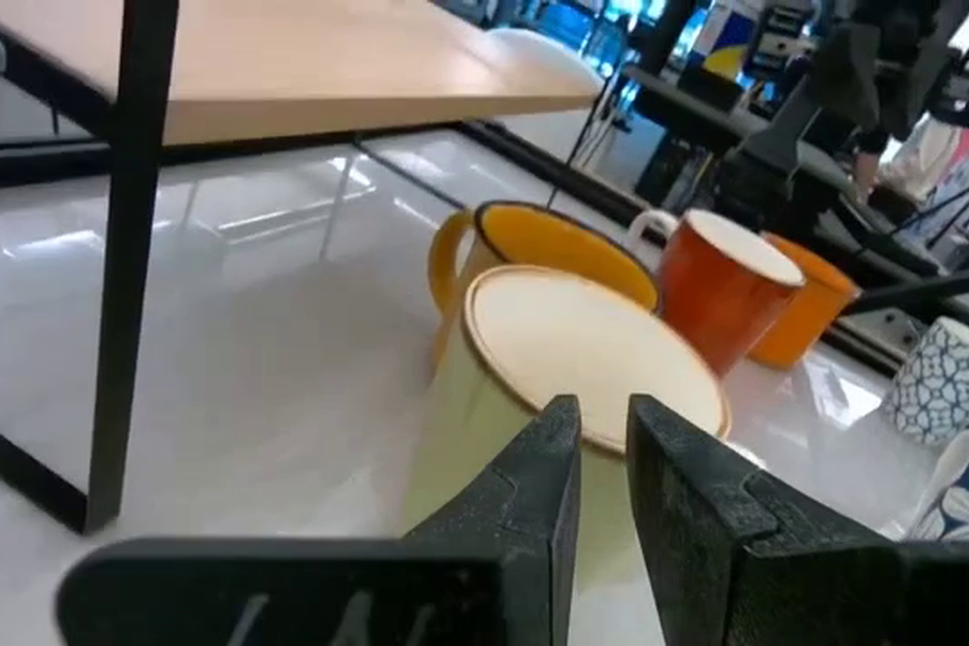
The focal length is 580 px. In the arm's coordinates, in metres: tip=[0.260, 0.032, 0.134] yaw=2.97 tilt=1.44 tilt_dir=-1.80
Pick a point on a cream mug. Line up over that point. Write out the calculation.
Cream mug: at (576, 350)
Going straight down, the gripper lands: below the image
Offset right in the image: about 0.008 m
Offset up in the image: about 0.075 m
Image right, in the arm's axes = (cos(yaw), sin(yaw)) = (cos(2.97), sin(2.97)) = (-0.985, 0.171)
Image up, in the arm's axes = (-sin(yaw), cos(yaw)) = (-0.171, -0.985)
Move = offset right * image right + offset up * image up = 0.008 * (-0.985, 0.171) + 0.075 * (-0.171, -0.985) = (-0.021, -0.073) m
New position = tip + move = (0.260, 0.032) + (-0.021, -0.073) = (0.239, -0.041) m
Distance to move = sqrt((-0.021)^2 + (-0.073)^2) = 0.076 m
Lined up before moving (within 0.02 m)? 0.076 >= 0.02, so no
